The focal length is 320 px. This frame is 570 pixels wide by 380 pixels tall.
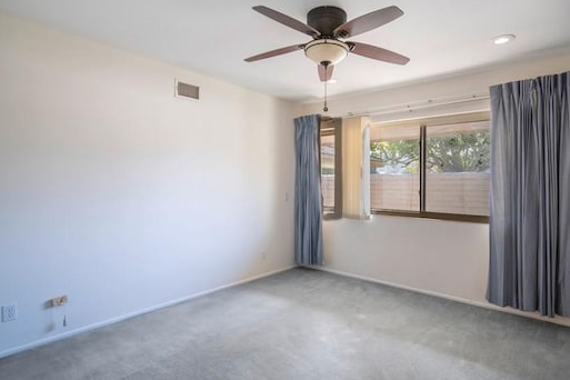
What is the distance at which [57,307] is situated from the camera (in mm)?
2913

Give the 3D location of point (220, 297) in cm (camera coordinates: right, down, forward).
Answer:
(-72, 122, 384)

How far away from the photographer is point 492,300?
10.4 feet

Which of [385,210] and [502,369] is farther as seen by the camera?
[385,210]

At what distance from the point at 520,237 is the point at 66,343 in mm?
4091

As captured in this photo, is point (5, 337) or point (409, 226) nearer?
point (5, 337)

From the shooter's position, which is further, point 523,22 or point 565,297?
point 565,297

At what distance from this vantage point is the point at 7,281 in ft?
8.79

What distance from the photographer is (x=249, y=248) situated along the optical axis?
14.6 feet

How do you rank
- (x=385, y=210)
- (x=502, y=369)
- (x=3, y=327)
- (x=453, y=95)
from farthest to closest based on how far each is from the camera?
(x=385, y=210), (x=453, y=95), (x=3, y=327), (x=502, y=369)

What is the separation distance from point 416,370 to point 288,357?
0.93 m

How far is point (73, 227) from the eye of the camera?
2.98 metres

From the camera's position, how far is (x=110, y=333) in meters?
2.99

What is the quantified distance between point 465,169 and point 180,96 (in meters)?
3.30

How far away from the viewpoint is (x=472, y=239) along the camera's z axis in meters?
3.41

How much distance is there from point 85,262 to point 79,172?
794 millimetres

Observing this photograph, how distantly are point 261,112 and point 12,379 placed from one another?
353cm

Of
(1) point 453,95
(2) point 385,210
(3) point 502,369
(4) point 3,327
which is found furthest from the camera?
(2) point 385,210

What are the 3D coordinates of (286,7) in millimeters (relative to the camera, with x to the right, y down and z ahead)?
(13, -1257, 2193)

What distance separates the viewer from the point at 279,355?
8.34 feet

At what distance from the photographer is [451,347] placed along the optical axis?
2.55 m

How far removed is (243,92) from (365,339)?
3.22 metres

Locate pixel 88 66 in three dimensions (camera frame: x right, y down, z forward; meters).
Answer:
(-1.72, -1.10, 2.99)
